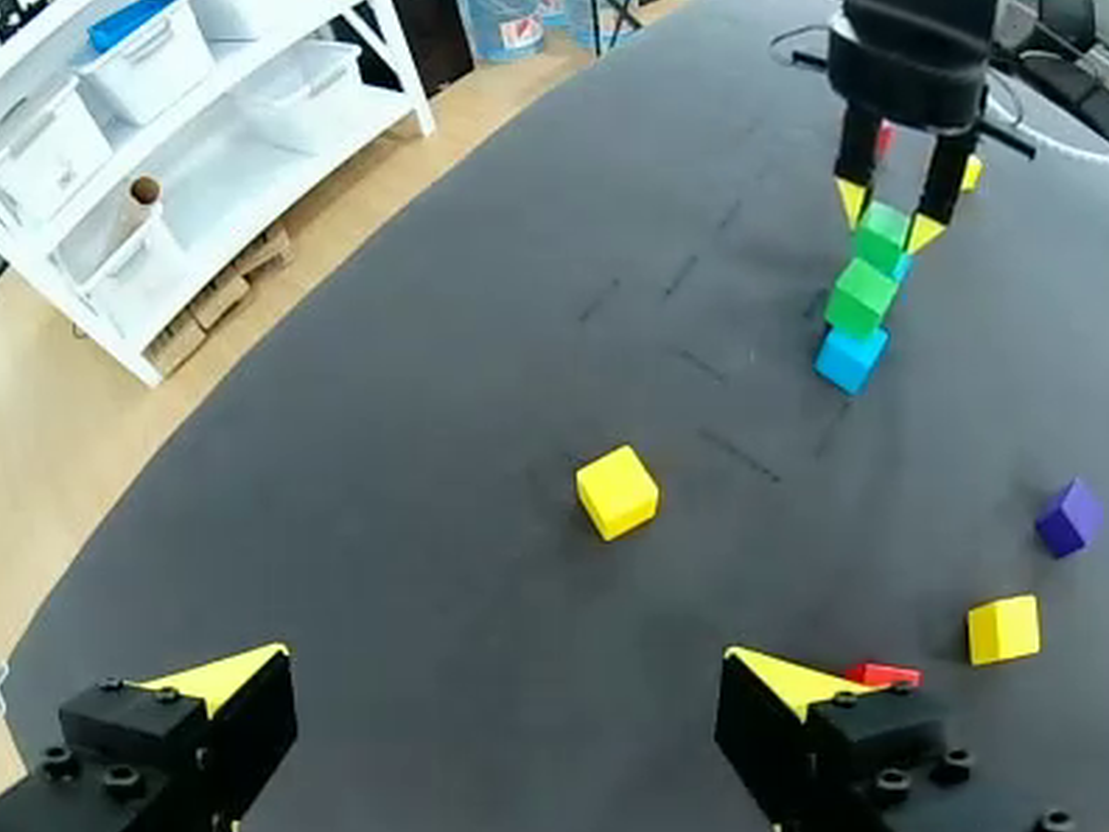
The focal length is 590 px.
Discarding the one that sits lower in the picture, which of the yellow cube at 617,486 or the green cube at 863,289 is kept?
the green cube
Is pulling the yellow cube at 617,486 to the right in the photo a way to move it away from the green cube at 863,289?
no
Would a robot that believes the yellow cube at 617,486 is further left than the blue cube at 847,359 in this view be mistaken?
no
Viewed upside down, would the blue cube at 847,359 look lower in the photo than the yellow cube at 617,486?
yes
